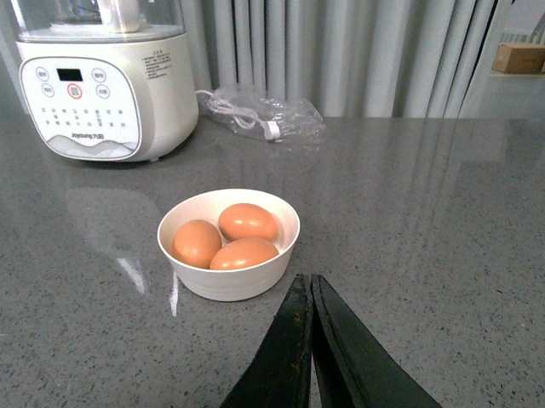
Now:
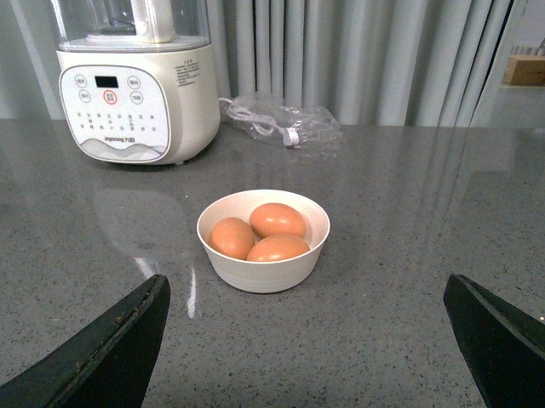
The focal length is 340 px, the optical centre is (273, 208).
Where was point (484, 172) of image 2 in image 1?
[471, 166]
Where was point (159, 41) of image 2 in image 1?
[126, 30]
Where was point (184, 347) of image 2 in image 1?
[139, 363]
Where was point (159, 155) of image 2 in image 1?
[130, 151]
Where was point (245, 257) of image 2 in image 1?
[208, 265]
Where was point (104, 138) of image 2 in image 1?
[71, 135]
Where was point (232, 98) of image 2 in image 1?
[213, 90]
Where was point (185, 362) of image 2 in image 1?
[138, 380]
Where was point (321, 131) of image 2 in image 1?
[303, 124]
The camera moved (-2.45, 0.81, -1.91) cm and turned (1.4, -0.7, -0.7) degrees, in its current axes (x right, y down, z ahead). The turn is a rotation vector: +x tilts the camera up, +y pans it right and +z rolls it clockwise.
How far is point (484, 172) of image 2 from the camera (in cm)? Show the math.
Same point in image 1: (471, 166)
Lens distortion: small
Corrected for the turn = (471, 166) rotated by (-1.4, 0.7, 0.7) degrees = (477, 177)
Parallax in x = 477 - 484 = -7 px, too small to triangulate
Depth by eye ≈ 51.0 cm
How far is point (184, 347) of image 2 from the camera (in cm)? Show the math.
Same point in image 1: (139, 363)
Lens distortion: small
Corrected for the turn = (139, 363) rotated by (-1.4, 0.7, 0.7) degrees = (140, 371)
Parallax in x = 140 - 184 = -44 px
Pixels from centre = 140 - 273 = -133 px
Depth = (focal length * move right - pixels from centre * move ahead) / parallax = (340 * (-2.45) - (-133) * (-1.91)) / (-44) = (-833 - 254.03) / (-44) = -1087.03 / (-44) = 24.7 cm
